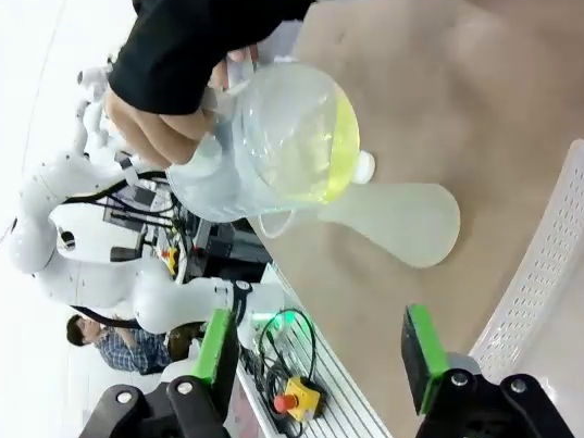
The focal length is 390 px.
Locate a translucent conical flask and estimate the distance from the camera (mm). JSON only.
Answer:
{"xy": [400, 220], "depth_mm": 408}

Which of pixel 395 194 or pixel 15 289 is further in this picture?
pixel 15 289

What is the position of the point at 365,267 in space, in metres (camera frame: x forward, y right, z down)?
(0.574, 0.110, 0.073)

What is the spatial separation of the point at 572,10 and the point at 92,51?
4.67 metres

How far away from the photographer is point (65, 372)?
2.90 metres

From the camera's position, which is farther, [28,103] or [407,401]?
[28,103]

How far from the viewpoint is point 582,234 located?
0.962 ft

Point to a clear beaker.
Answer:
[269,148]

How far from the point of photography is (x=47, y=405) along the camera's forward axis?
2695 mm

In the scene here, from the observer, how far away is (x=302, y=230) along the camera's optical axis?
761 millimetres

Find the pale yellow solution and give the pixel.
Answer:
(332, 153)

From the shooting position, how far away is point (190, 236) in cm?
210.5

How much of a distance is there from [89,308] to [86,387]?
9.118 ft

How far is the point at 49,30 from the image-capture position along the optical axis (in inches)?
135.51

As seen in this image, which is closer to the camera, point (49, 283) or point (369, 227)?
point (369, 227)

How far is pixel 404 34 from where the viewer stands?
592mm

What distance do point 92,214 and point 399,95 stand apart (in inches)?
165.88

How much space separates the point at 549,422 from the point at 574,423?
298 mm

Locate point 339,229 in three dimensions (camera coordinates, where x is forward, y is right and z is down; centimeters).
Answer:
(65.2, 8.0, 1.8)

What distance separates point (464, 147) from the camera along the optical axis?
1.475 feet
